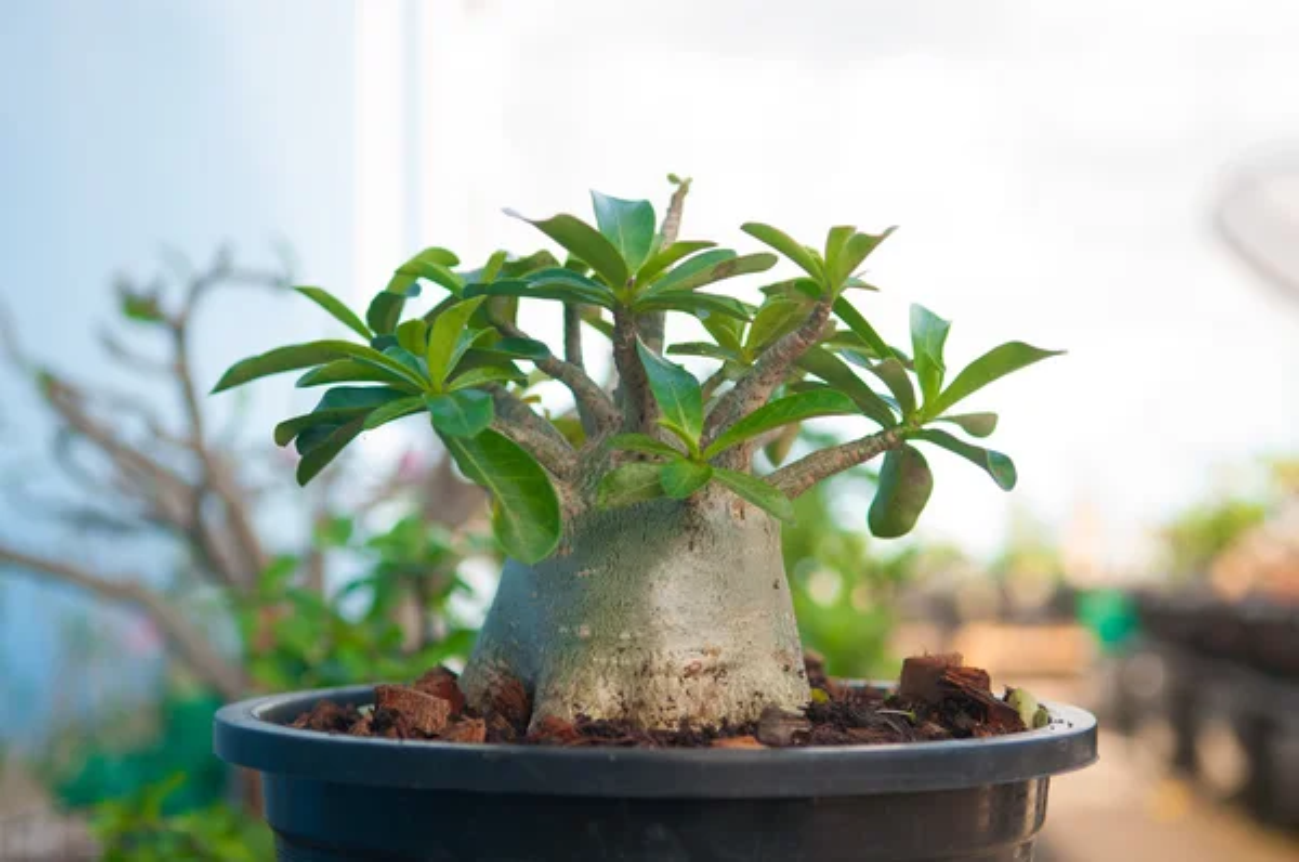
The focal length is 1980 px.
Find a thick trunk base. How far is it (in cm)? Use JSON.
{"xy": [648, 618], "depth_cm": 62.4}
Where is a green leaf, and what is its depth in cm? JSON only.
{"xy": [306, 360], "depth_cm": 65.1}
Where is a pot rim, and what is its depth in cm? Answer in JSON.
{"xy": [641, 769], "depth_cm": 53.7}
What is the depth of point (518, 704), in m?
0.645
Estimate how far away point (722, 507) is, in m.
0.644
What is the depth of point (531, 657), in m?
0.652
